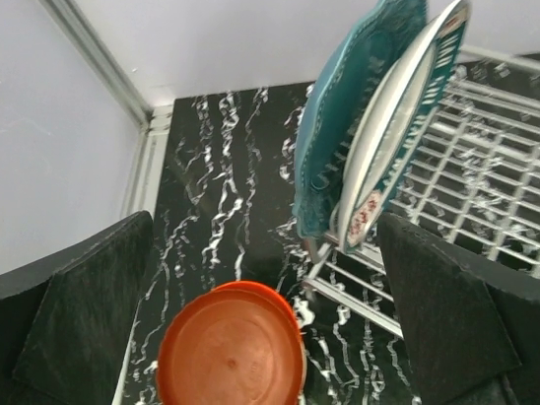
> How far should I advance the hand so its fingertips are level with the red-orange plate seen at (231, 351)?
54 millimeters.
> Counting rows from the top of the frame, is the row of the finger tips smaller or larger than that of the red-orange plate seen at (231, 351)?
Smaller.
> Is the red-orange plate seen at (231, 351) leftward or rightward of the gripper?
Left.
